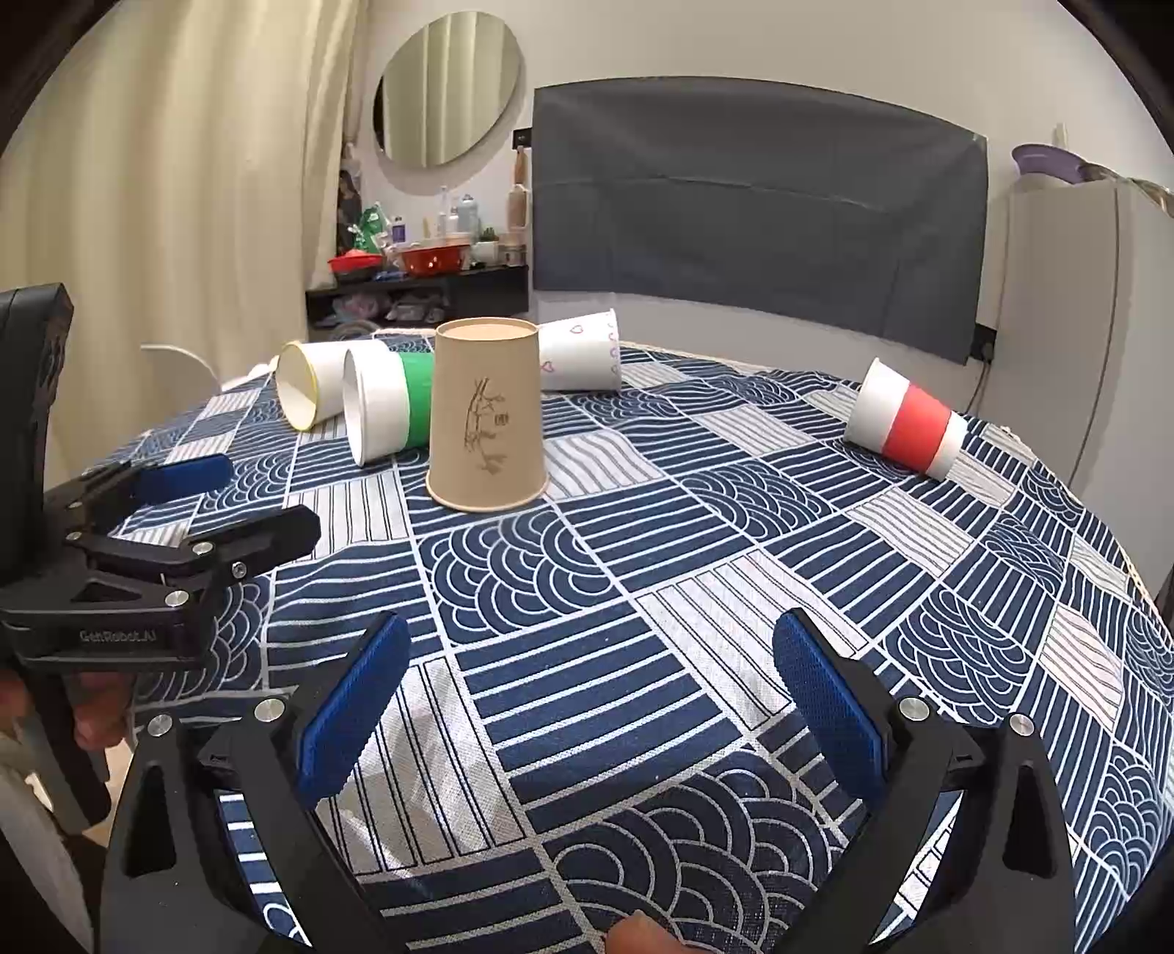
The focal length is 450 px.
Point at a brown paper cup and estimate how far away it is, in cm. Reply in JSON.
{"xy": [486, 461], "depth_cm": 21.2}
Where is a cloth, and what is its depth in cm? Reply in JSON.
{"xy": [593, 743], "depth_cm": 12.0}
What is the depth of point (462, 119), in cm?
93.2
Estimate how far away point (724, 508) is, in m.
0.23
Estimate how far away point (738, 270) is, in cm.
90.4
